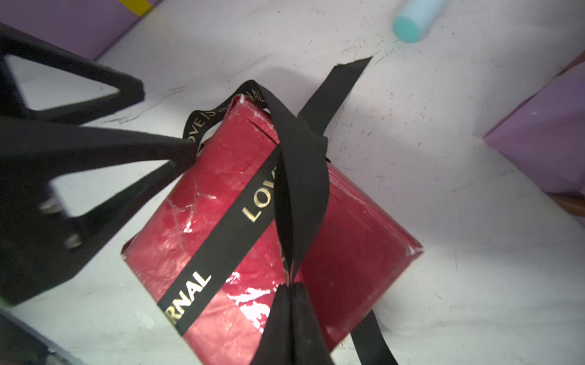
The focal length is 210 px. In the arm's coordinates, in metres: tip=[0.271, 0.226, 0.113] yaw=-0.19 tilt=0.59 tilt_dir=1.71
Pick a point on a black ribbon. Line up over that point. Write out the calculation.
Black ribbon: at (222, 249)
Where the gripper would land: (297, 279)
Offset right in the picture ≈ -0.046 m
Offset up in the picture ≈ 0.013 m
Picture right, in the arm's axes = (cos(yaw), sin(yaw)) = (cos(-0.19), sin(-0.19)) = (0.982, -0.189)
Picture up, in the arm's axes = (-sin(yaw), cos(yaw)) = (0.189, 0.982)
Move = offset right · picture right + offset up · picture up = -0.046 · (0.982, -0.189) + 0.013 · (0.189, 0.982) = (-0.043, 0.021) m
Goal = tip + move = (0.271, 0.226) + (-0.043, 0.021) = (0.228, 0.247) m
Length of the move = √((-0.043)² + 0.021²) = 0.048 m
Already lined up (within 0.02 m)? 0.048 ≥ 0.02, so no
